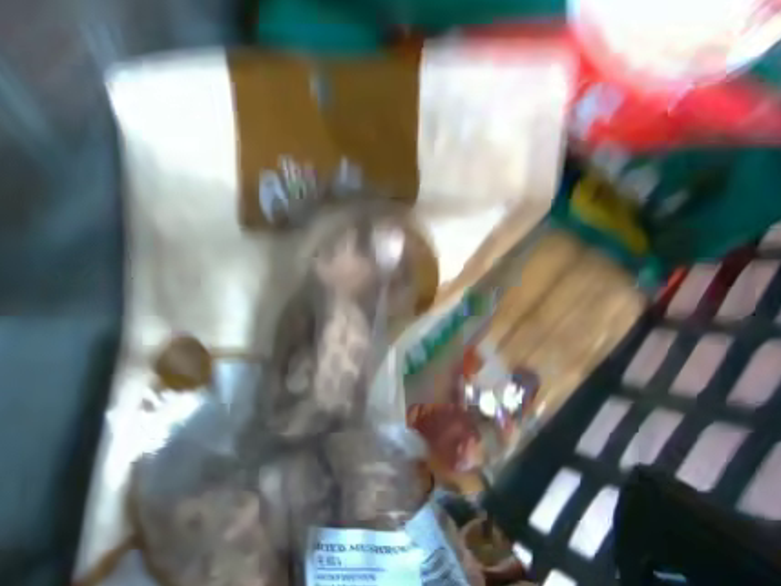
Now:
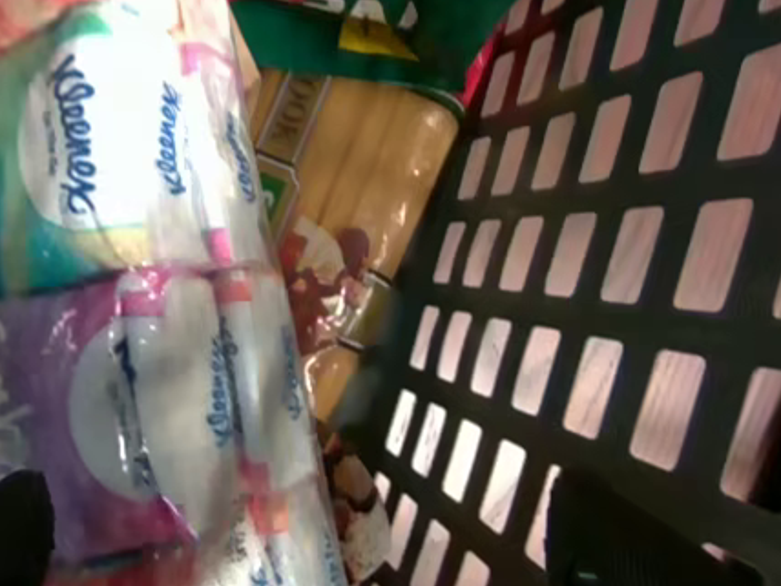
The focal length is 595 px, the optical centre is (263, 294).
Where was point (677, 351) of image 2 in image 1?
out of view
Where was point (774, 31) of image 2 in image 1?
out of view
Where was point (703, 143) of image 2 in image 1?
out of view
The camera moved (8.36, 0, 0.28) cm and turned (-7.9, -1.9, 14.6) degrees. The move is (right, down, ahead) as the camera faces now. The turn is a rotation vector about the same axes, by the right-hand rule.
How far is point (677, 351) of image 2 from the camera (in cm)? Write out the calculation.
In image 1: out of view, so can't triangulate
Depth ≈ 13.9 cm
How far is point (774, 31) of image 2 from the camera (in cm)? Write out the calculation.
In image 1: out of view, so can't triangulate
Depth ≈ 13.5 cm
